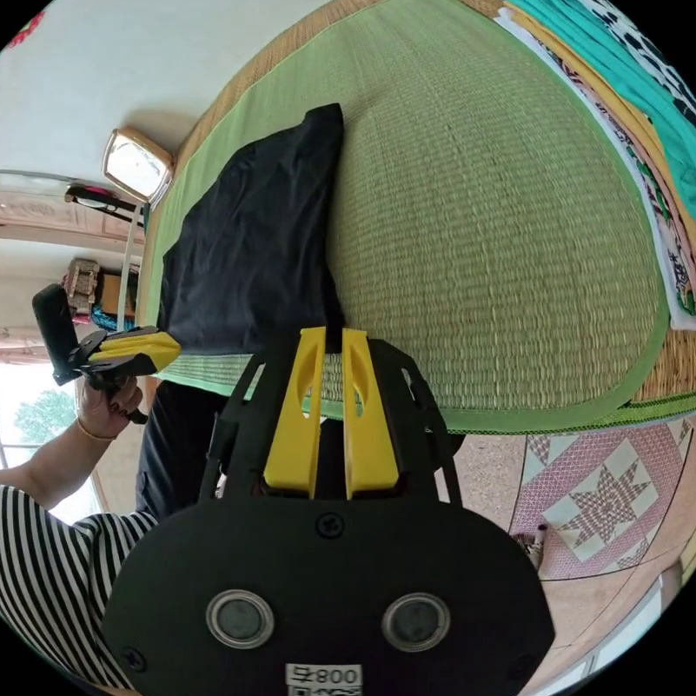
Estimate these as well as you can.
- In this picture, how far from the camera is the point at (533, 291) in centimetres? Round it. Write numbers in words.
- Fourteen centimetres
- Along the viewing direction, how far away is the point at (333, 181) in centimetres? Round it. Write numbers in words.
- Twenty-four centimetres
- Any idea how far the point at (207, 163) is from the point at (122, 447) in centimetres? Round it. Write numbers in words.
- Three hundred eighty-three centimetres
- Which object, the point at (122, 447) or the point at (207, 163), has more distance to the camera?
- The point at (122, 447)
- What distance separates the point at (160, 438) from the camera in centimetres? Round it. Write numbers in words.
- Forty-eight centimetres
